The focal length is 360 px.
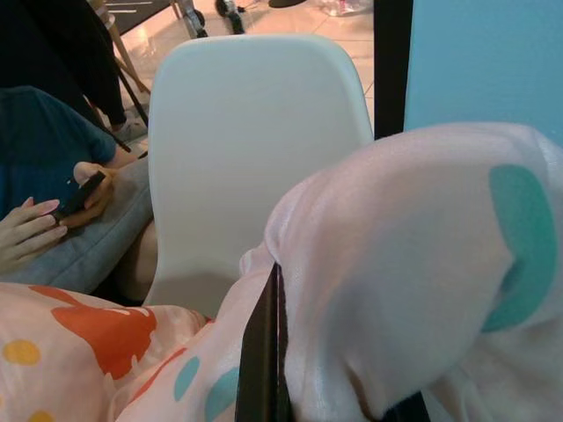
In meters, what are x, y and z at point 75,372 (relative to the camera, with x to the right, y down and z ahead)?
(-0.110, 0.088, 0.188)

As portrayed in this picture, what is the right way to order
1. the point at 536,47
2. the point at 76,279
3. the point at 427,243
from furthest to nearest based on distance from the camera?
the point at 76,279 > the point at 536,47 > the point at 427,243

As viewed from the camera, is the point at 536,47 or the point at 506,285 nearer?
the point at 506,285

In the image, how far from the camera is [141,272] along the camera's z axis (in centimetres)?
60.7

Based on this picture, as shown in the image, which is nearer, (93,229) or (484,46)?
(484,46)

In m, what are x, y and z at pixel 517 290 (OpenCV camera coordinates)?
(0.048, 0.017, 0.071)

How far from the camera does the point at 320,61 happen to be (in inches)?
11.43

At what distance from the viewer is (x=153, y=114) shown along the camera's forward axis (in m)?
0.388

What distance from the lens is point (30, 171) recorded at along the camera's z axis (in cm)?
59.8

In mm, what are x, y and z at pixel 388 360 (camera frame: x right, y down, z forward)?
(18, 26, 61)

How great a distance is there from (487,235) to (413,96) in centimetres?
20.5

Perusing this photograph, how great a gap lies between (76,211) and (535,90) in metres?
0.530

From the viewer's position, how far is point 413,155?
6.6cm

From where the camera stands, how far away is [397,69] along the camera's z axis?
0.239m

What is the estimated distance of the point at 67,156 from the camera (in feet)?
2.143

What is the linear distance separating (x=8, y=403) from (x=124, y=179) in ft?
1.444

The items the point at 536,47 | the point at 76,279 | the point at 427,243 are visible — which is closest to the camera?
the point at 427,243

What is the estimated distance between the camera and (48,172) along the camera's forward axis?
618mm

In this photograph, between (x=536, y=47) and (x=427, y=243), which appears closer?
(x=427, y=243)

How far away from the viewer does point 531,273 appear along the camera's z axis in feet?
0.228

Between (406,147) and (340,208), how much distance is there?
18 mm

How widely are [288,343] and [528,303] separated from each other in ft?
0.169

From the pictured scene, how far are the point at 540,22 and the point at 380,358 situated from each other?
202mm
